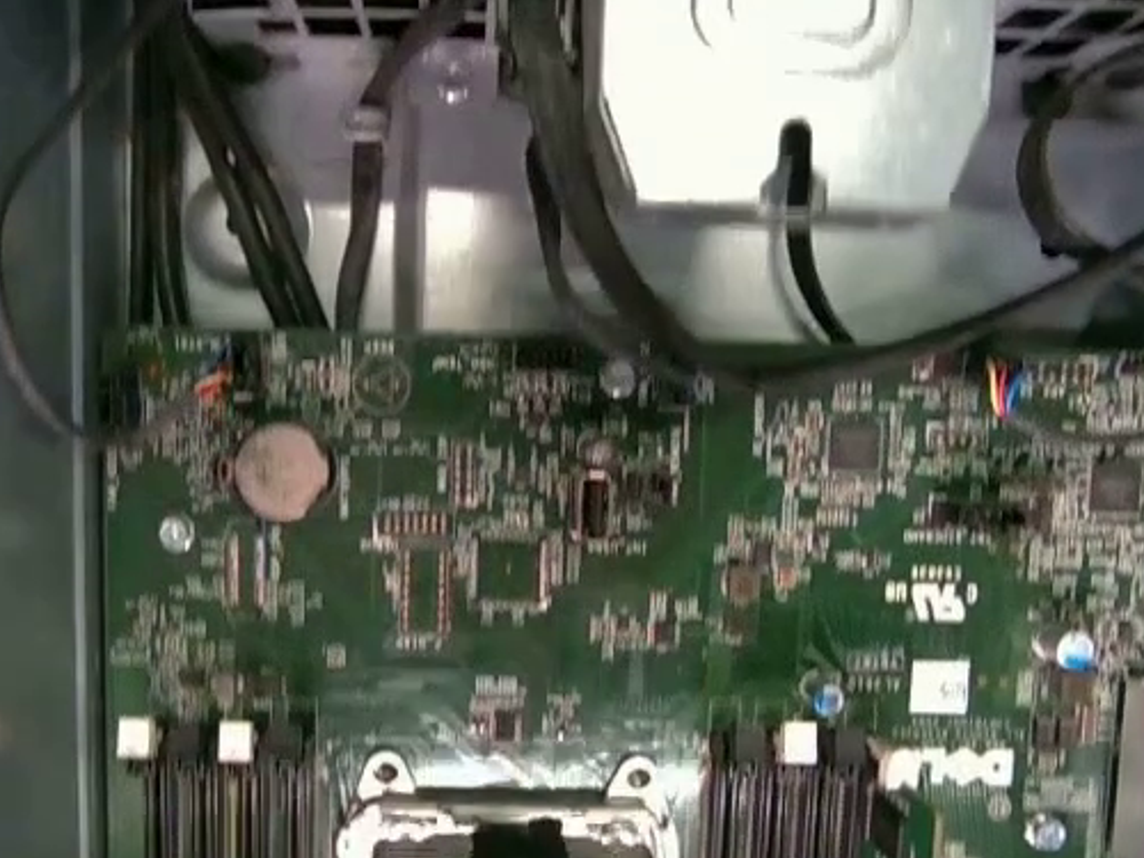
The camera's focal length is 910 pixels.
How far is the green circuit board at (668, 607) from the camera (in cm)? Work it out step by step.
Real span ~ 23.0 cm
Edge pixels: (107, 460), (1114, 724)
Span in pixels = sqrt((1114 - 107)**2 + (724 - 460)**2) = 1041 px
Depth = focal length * real span / span in pixels = 910 * 23.0 / 1041 = 20.1 cm
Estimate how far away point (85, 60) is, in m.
0.182
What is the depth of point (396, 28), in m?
0.188
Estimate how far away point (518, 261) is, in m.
0.206
